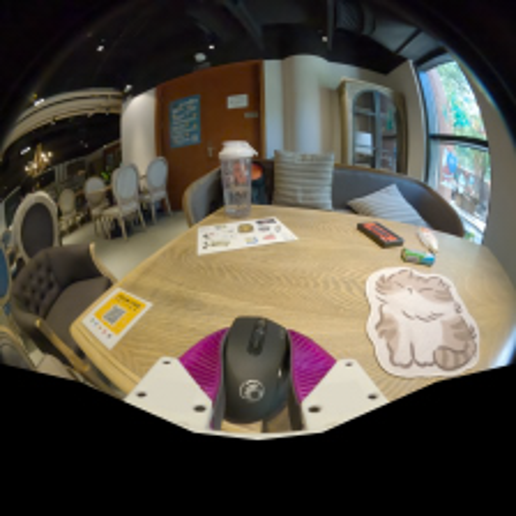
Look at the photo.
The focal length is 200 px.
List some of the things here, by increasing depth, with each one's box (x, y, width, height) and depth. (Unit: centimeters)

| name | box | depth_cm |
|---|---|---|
| yellow QR code card | [83, 288, 69, 60] | 23.5 |
| green small packet | [401, 249, 34, 18] | 33.7 |
| black and red box | [357, 221, 46, 25] | 44.4 |
| white sticker sheet | [198, 217, 99, 39] | 47.2 |
| clear plastic cup | [219, 141, 39, 78] | 47.8 |
| striped pillow | [348, 184, 80, 42] | 111.0 |
| striped pillow | [272, 150, 62, 60] | 129.6 |
| glass door cabinet | [339, 78, 66, 97] | 162.4 |
| white dining chair | [101, 164, 44, 76] | 203.9 |
| white dining chair | [83, 175, 28, 60] | 223.7 |
| white dining chair | [141, 157, 29, 66] | 260.9 |

